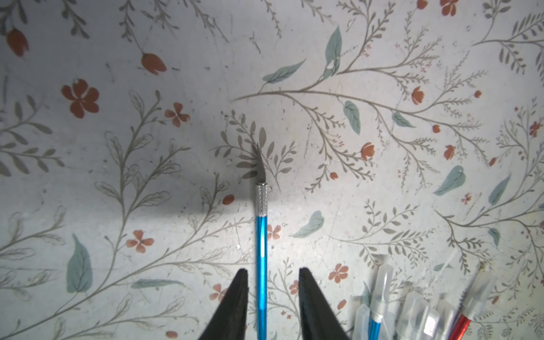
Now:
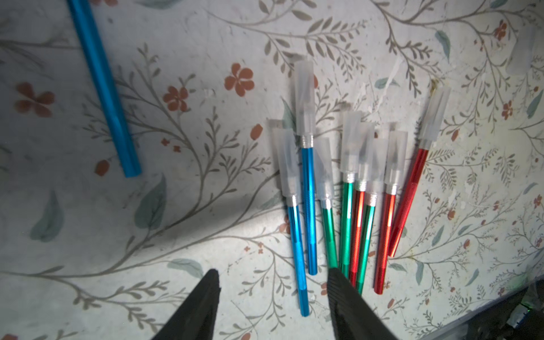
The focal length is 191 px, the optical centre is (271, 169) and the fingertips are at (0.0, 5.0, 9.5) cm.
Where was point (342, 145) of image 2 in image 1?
[402, 312]
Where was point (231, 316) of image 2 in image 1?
out of view
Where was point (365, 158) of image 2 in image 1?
[419, 326]
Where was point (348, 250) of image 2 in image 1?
out of view
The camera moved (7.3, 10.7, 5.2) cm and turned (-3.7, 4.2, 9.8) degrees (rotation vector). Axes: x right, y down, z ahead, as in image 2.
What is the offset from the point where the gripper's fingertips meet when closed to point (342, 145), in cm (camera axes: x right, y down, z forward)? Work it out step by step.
In image 1: (402, 312)
Lens distortion: small, but non-square pixels can throw off triangulation
Estimated depth ≈ 13.6 cm
Right of the camera = (x - centre x) × depth / focal length = (342 - 271) × 13.6 / 191 = 5.1 cm
Down from the camera = (y - centre y) × depth / focal length = (145 - 169) × 13.6 / 191 = -1.7 cm
From the fingertips = (right, down, depth) - fingertips = (5.1, -1.7, 13.6) - (0.0, 5.0, 9.5) = (5.1, -6.7, 4.1) cm
Would closing now pinch that exact spot? no
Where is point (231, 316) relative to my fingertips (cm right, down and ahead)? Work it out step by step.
In image 1: out of view, so can't triangulate
Estimated depth ≈ 13.9 cm
Right of the camera ≈ -2.9 cm
Down from the camera ≈ 10.1 cm
From the fingertips = (right, down, depth) - fingertips = (-2.9, 10.1, 13.9) - (0.0, 5.0, 9.5) = (-2.9, 5.1, 4.4) cm
Would closing now pinch that exact spot? no
